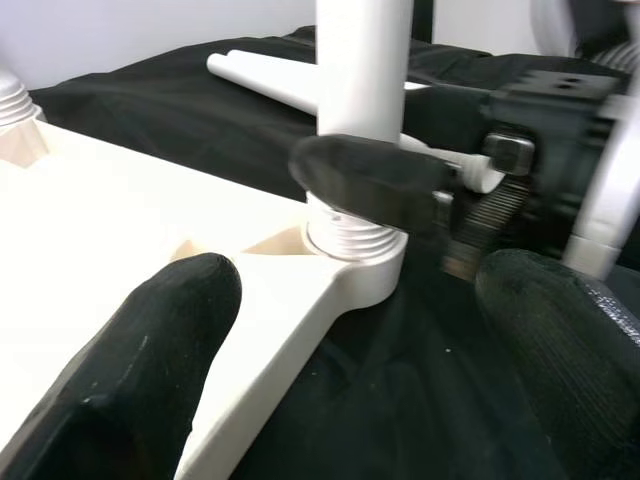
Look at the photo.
The camera is separated from the spot at column 602, row 465 by 0.061 meters.
The spot at column 335, row 91 lies at roughly 0.150 meters from the camera.
From where the picture was taken, the spot at column 349, row 227 is about 0.175 meters away.
Along the camera's viewing axis, the spot at column 389, row 169 is 0.137 meters out.
